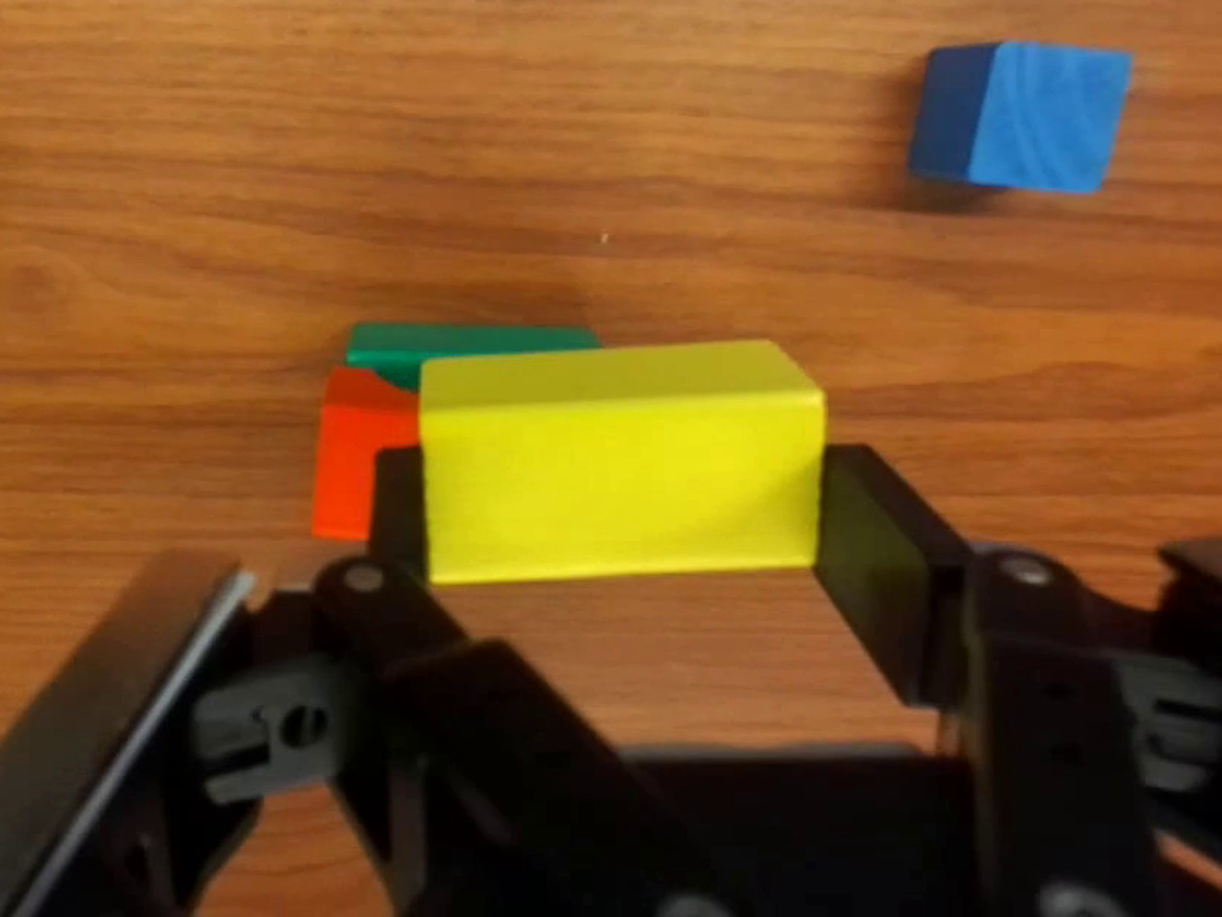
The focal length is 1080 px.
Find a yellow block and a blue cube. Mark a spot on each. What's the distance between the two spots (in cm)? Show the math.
Yellow block: pixel (624, 459), depth: about 16.4 cm
Blue cube: pixel (1022, 99), depth: about 22.8 cm
Difference across the image: about 11.9 cm
Depth difference = 22.8 - 16.4 = 6.4 cm
Distance = sqrt(difference across the image^2 + depth difference^2) = sqrt(11.9^2 + 6.4^2) = 13.5 cm
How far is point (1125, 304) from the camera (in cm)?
27.3
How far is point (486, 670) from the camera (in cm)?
9.7
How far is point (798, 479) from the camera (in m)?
0.16
